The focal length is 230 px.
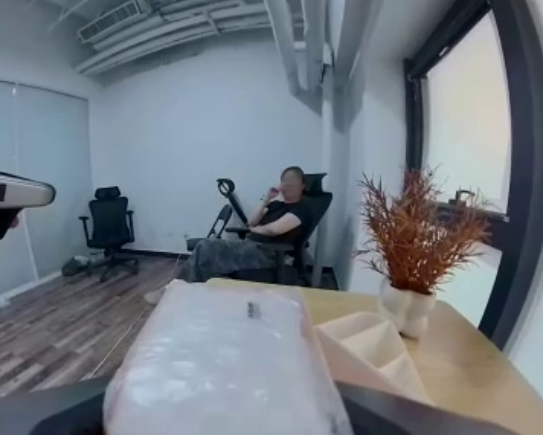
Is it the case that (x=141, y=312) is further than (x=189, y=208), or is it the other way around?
(x=189, y=208)

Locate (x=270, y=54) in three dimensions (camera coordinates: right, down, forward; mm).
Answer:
(48, -1803, 2392)

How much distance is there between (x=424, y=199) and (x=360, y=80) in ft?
4.95

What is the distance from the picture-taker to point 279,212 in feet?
5.32

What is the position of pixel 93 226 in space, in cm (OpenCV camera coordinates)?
(-216.6, 3.4, 234.3)

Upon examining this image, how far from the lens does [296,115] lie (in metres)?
2.46

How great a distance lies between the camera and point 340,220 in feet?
7.81

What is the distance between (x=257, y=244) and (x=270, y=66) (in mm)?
2042

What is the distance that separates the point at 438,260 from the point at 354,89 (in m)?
1.82

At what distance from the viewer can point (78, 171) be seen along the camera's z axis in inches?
96.46

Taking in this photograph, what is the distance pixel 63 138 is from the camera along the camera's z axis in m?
2.20

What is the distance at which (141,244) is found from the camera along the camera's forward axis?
292.7 centimetres

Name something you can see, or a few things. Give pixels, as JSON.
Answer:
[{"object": "pack", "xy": [229, 377]}]

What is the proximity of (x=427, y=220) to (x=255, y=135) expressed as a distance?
242.5cm

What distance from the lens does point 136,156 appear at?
2698 millimetres

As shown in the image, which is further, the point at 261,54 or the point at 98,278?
the point at 261,54

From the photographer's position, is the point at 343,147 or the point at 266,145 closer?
the point at 343,147

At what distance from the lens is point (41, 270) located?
6.049 ft
